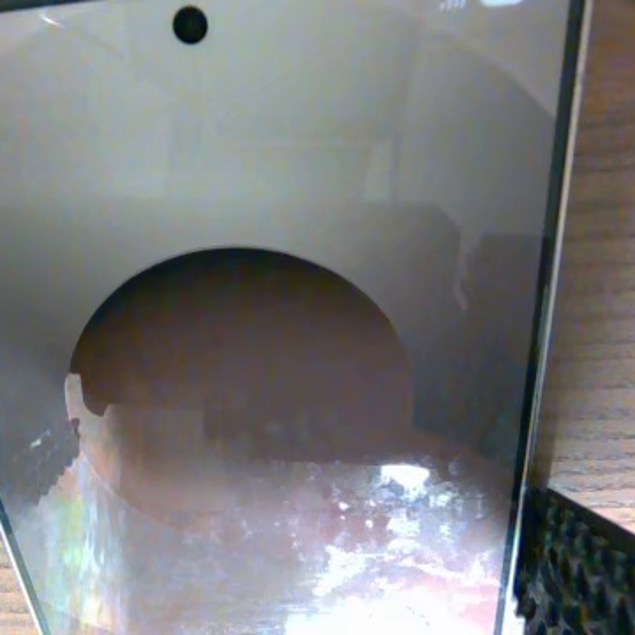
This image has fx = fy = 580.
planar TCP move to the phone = left 0 centimeters, up 6 centimeters
